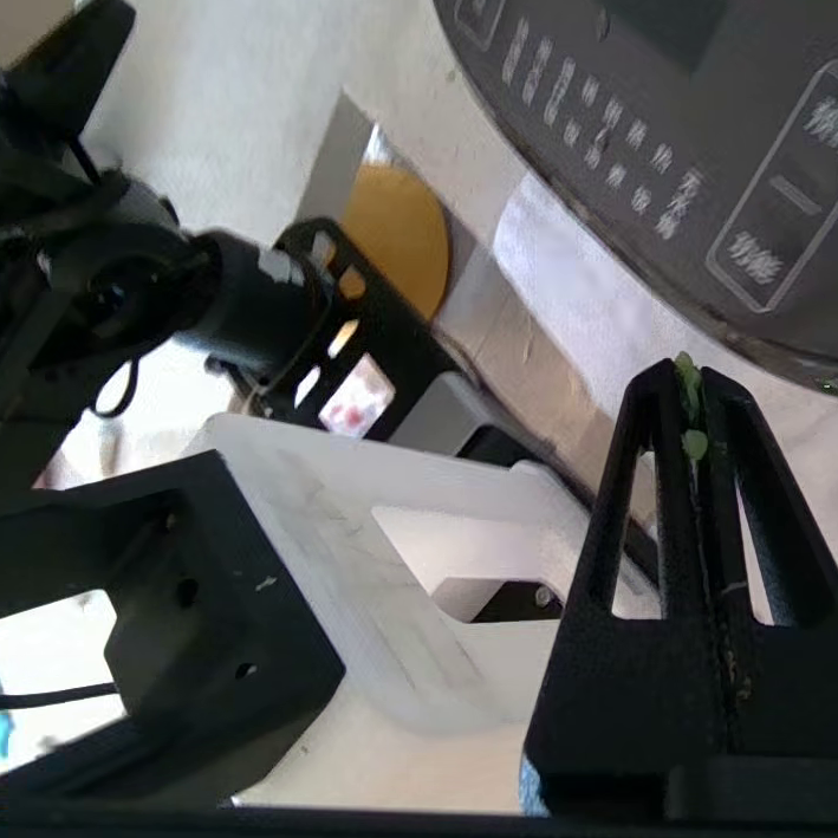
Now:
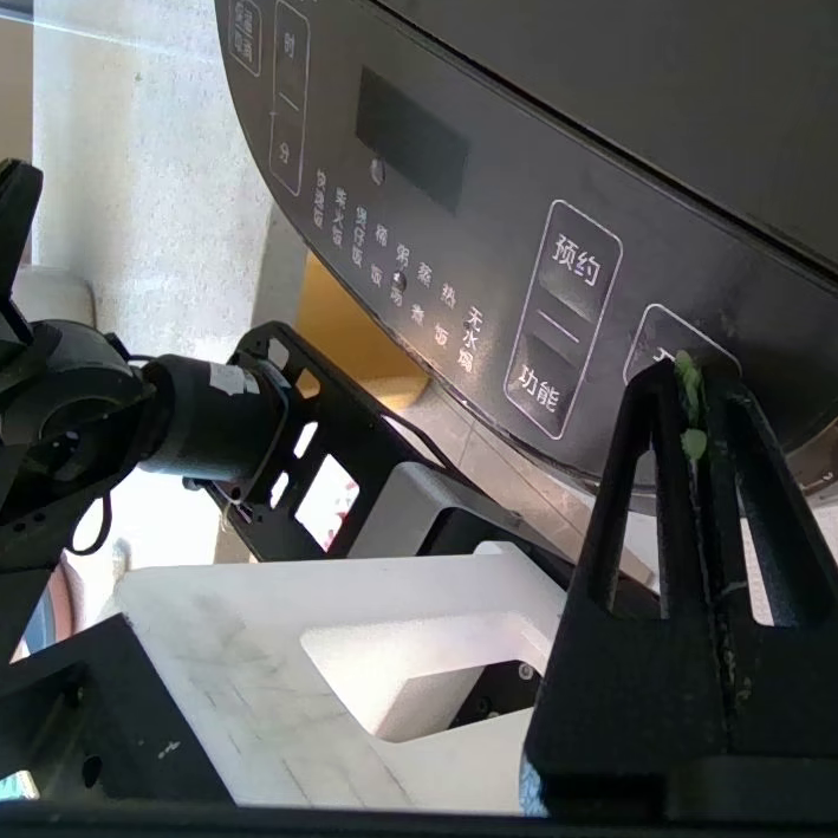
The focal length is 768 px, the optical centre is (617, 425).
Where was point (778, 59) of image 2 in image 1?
out of view
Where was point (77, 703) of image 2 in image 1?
[167, 530]
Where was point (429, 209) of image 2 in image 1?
[659, 67]
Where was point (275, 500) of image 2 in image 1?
[301, 396]
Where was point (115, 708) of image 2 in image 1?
[211, 536]
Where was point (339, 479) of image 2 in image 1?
[369, 384]
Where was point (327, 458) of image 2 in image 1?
[364, 359]
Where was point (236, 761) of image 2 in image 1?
[329, 606]
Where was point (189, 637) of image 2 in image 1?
[278, 485]
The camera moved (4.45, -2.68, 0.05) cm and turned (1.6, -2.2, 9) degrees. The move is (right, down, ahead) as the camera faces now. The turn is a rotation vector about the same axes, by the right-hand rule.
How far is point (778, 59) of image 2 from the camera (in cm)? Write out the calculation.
Match in image 1: out of view, so can't triangulate
Estimated depth ≈ 10.6 cm
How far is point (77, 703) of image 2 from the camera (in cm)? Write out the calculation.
Match in image 1: (167, 530)
Lens distortion: small
Corrected for the turn = (167, 530) rotated by (-1.6, 2.2, -9) degrees = (226, 615)
Shift in x = 226 − 77 = 149 px
Pixels from centre = 226 − 617 = -391 px
Depth = (focal length × move right − pixels from centre × move ahead) ÷ shift = (768 × 4.45 − (-391) × 0.05) ÷ 149 = (3417.6 − (-19.55)) ÷ 149 = 3437.15 ÷ 149 = 23.1 cm
